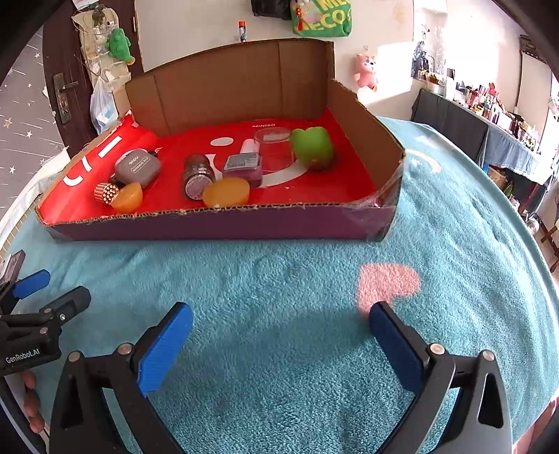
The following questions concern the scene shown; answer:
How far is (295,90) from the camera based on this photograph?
0.27m

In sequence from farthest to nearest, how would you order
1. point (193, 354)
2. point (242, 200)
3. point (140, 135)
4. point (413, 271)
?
point (140, 135) > point (242, 200) > point (413, 271) > point (193, 354)

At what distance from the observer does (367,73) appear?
888mm

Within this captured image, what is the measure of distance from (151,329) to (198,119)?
1.147 ft

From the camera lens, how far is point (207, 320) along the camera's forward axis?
0.11 meters

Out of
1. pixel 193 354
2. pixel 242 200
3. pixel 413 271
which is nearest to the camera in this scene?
pixel 193 354

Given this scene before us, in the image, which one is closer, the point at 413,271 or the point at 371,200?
the point at 371,200

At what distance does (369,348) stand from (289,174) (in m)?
0.16

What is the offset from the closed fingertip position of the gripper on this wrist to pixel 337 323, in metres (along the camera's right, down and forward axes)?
(0.031, 0.008, -0.020)

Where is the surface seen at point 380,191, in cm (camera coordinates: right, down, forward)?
(5.2, -2.6, 10.0)

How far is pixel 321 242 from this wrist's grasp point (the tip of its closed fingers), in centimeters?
4.9

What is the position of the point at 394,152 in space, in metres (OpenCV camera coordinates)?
(0.063, -0.050, 0.099)

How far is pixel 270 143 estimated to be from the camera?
0.25 metres

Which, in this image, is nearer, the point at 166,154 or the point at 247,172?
the point at 247,172

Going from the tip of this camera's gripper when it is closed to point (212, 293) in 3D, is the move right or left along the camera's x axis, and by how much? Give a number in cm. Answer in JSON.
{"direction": "left", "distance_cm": 4.3}

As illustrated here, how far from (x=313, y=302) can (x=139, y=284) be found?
4.82 inches

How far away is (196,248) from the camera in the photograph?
0.15m

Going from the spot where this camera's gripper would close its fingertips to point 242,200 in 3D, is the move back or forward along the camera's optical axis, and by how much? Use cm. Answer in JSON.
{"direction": "forward", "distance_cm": 2.3}

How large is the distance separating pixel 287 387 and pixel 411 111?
66.59 inches

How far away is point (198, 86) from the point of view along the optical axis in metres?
0.26

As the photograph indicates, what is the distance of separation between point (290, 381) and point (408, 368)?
0.06 m

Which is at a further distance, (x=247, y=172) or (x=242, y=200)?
(x=247, y=172)

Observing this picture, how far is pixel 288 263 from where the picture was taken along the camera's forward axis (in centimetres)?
13.8

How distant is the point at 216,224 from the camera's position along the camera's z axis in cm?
12.5

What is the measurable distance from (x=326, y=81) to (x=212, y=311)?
0.33 m

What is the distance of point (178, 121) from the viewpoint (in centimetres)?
30.5

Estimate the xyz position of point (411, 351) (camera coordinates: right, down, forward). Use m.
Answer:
(0.051, 0.042, 0.064)
